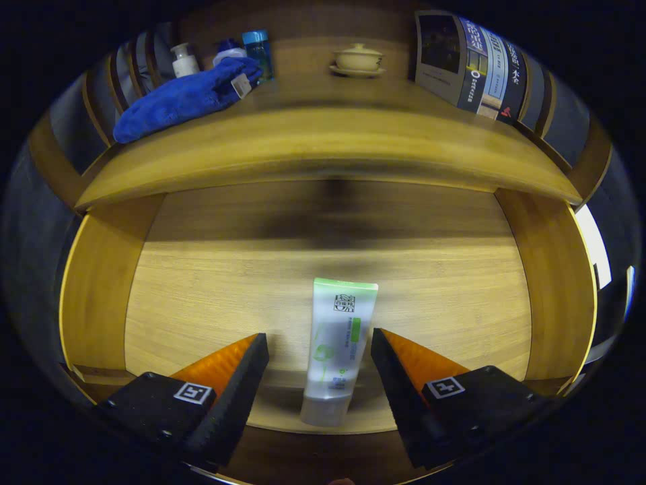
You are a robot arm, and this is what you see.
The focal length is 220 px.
- the bench at pixel (319, 145) depth from viewpoint (centimetres): 11.8
- the surface at (338, 275) to the bench at pixel (319, 145) dist (centimetres): 13.7
- closest to lens, the surface at (347, 98) or the surface at (185, 138): surface at (185, 138)
